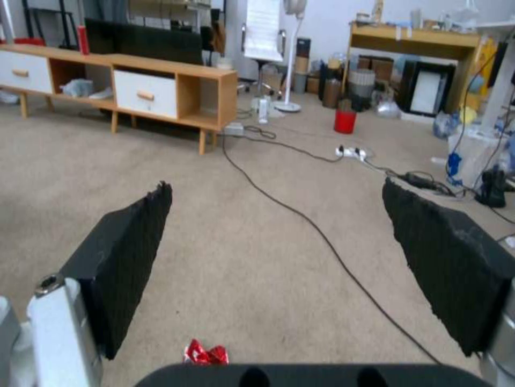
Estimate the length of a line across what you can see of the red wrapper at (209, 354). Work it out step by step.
Real size ≈ 10.4 cm
Endpoints: (185, 348), (228, 359)
Size in pixels = sqrt((228 - 185)^2 + (359 - 348)^2) = 44 px
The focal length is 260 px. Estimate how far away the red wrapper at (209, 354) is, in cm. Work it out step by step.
Depth = focal length * real size / size in pixels = 260 * 10.4 / 44 = 61.5 cm
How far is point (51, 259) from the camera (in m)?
0.857
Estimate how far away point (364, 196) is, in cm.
144.3
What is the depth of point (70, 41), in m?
3.570
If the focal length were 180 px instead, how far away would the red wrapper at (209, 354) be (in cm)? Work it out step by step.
Depth = focal length * real size / size in pixels = 180 * 10.4 / 44 = 42.5 cm
